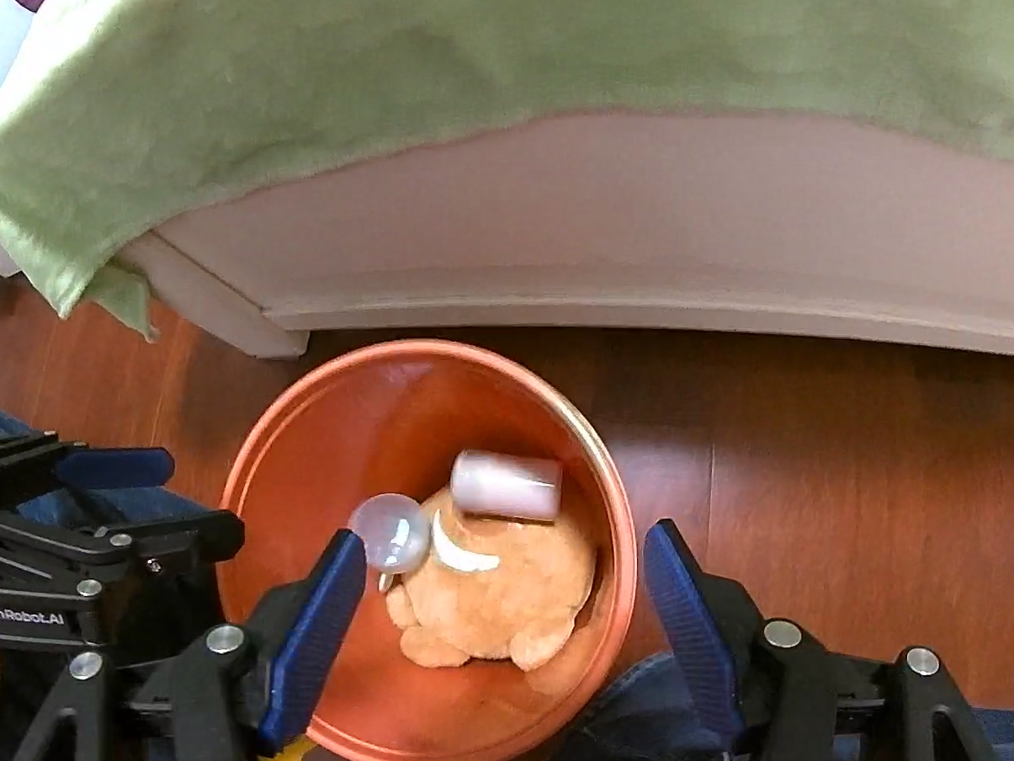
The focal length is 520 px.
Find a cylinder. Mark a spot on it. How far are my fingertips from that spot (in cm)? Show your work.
Where the fingertips would meet: pixel (509, 550), depth: about 12.9 cm
Cylinder: pixel (506, 484), depth: about 37.9 cm
Forward = object depth - fingertip depth = 37.9 - 12.9 = 25.0 cm
Right of the fingertips: about -0.1 cm
Down from the fingertips: about 2.0 cm
Total distance = sqrt(forward^2 + right^2 + down^2) = sqrt(25.0^2 + (-0.1)^2 + 2.0^2) = 25.1 cm
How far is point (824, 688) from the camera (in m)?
0.058
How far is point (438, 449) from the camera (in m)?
0.418
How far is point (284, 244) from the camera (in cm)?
37.3
